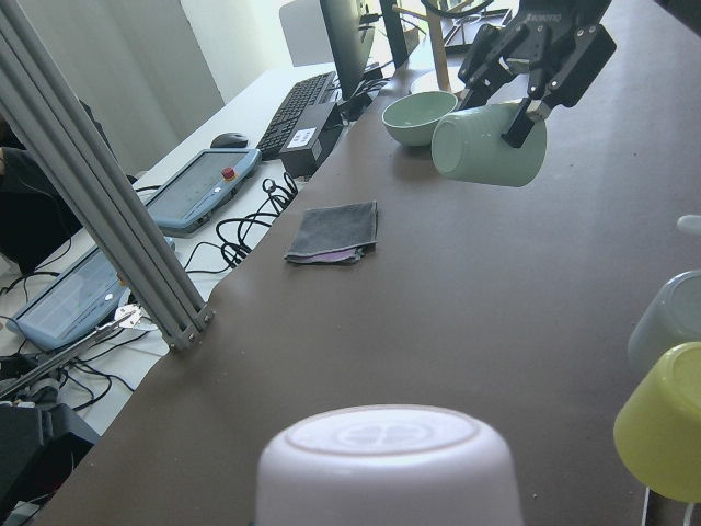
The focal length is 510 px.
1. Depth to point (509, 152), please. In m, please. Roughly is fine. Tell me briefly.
0.45 metres or so.
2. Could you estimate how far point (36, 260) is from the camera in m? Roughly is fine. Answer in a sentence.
It's roughly 1.27 metres from the lens.
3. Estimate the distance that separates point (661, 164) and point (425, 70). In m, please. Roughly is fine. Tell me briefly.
0.62 metres or so.
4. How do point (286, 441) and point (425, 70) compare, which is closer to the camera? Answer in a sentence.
The closer one is point (286, 441).
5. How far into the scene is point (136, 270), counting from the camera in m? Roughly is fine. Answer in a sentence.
Point (136, 270) sits about 0.59 metres away.
